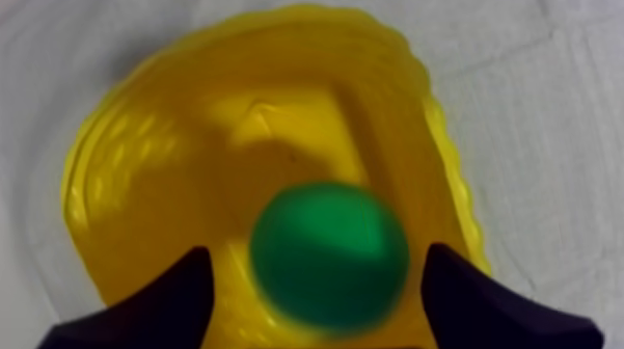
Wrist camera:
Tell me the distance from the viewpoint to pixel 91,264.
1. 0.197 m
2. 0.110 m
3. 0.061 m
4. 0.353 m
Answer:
1. 0.197 m
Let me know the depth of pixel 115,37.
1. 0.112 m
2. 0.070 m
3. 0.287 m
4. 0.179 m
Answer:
3. 0.287 m
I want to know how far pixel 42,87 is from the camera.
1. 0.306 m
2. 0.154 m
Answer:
1. 0.306 m
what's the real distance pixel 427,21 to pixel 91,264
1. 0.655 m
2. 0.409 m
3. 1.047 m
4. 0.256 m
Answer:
4. 0.256 m
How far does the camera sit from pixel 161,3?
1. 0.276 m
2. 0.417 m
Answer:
1. 0.276 m
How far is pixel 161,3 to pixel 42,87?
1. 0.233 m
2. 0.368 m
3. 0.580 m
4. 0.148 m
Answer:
4. 0.148 m
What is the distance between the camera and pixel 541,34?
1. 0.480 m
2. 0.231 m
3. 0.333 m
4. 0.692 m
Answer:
2. 0.231 m
